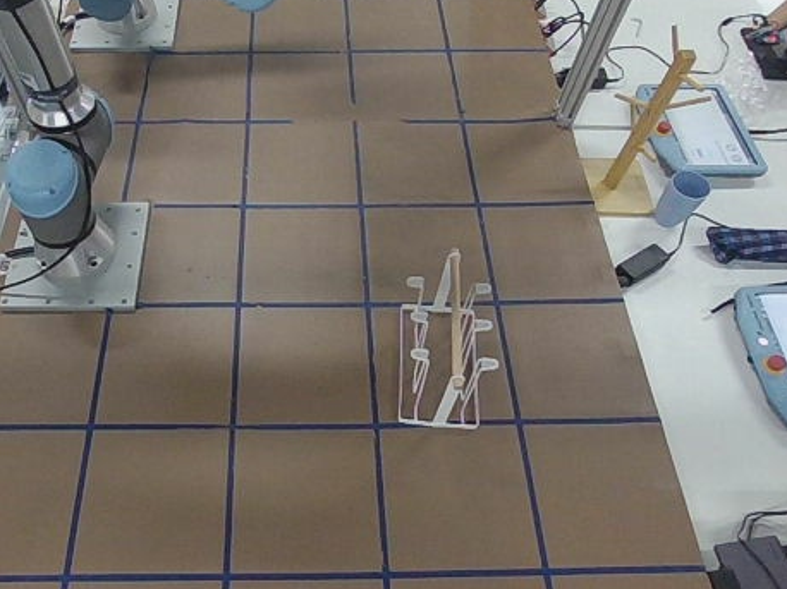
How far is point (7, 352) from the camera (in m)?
1.131
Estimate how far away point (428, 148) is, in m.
1.381
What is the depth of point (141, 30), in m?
1.558
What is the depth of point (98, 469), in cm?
102.7
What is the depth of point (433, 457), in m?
1.034
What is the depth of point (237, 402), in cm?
108.5
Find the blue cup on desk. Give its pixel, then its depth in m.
(686, 189), 1.310 m
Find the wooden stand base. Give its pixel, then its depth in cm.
(622, 182), 139.6 cm
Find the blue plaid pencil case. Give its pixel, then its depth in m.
(727, 242), 1.304 m
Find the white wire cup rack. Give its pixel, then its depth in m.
(435, 368), 1.110 m
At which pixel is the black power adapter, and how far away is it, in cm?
(655, 256), 130.2 cm
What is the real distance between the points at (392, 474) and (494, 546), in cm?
18.4
